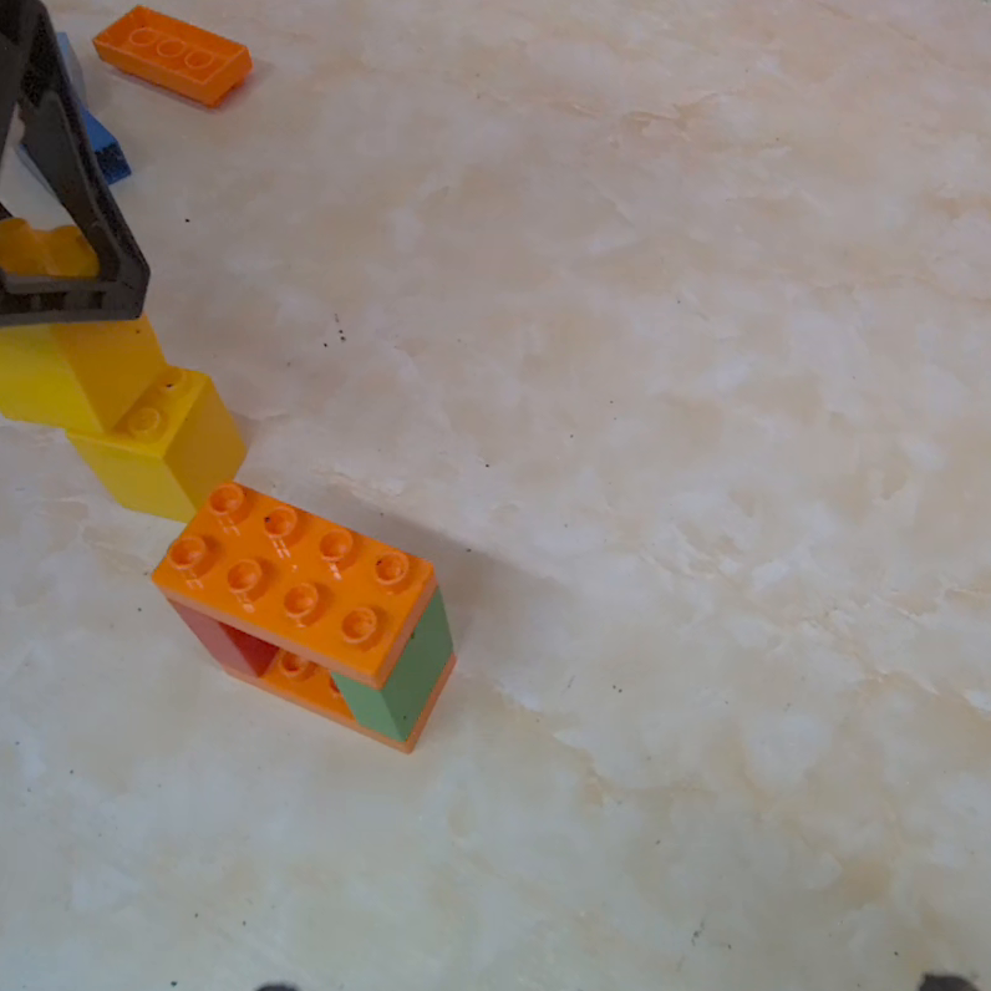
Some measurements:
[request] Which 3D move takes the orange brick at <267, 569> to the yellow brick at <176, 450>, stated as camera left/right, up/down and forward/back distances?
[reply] Left by 4.5 cm, up by 3.3 cm, forward by 4.2 cm.
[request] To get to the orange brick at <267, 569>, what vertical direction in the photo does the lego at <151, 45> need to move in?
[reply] Down.
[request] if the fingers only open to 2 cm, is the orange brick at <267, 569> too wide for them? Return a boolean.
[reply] True
